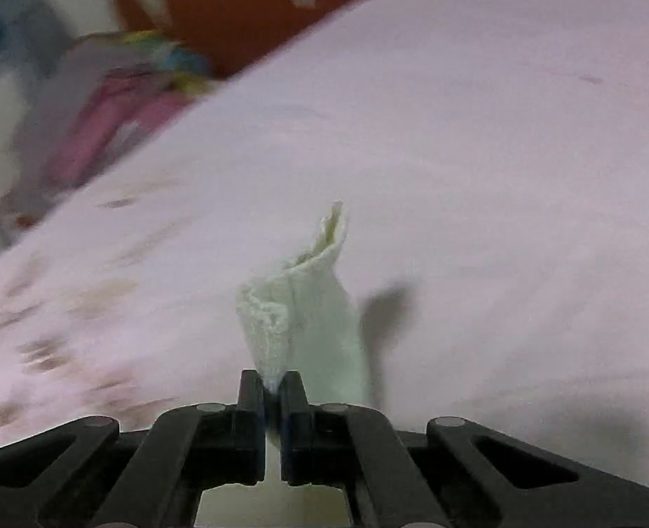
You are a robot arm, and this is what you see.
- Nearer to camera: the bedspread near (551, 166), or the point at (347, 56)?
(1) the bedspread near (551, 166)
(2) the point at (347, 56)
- 1
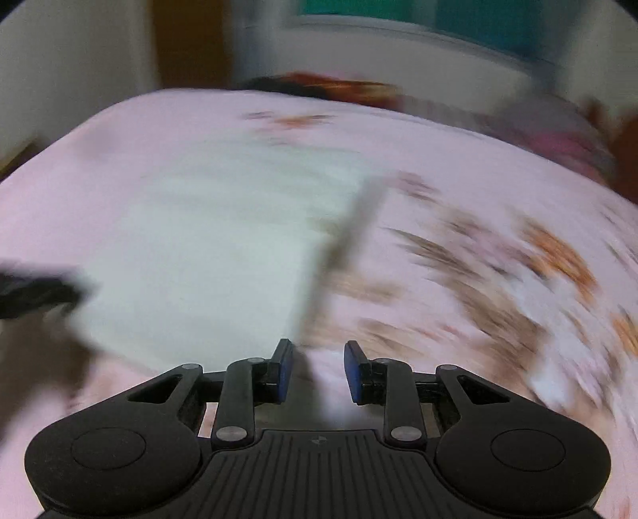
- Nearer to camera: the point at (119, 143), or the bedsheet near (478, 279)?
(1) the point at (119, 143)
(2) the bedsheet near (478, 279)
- 2
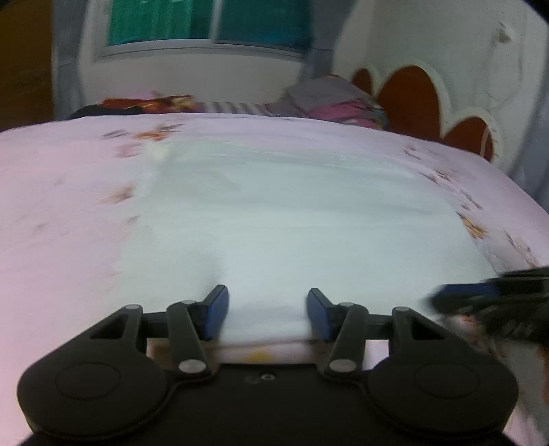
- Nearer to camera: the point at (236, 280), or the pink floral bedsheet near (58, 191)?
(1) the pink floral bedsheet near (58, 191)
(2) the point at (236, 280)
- 2
